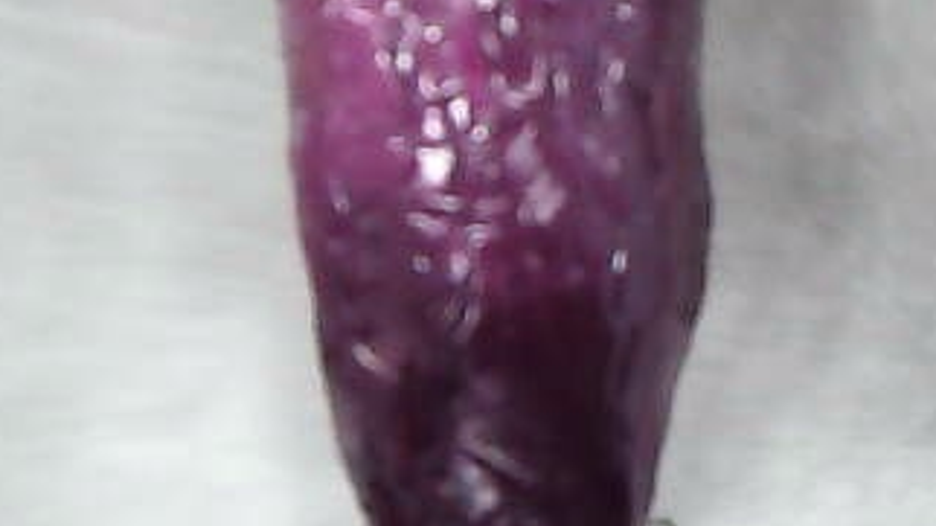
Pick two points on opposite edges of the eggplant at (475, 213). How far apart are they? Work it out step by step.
Physical size ≈ 3.4 cm
Edge pixels: (297, 213), (707, 213)
Apparent size = 707 - 297 = 410 px
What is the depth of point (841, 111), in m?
0.152
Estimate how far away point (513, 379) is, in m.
0.103
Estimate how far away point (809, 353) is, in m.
0.158
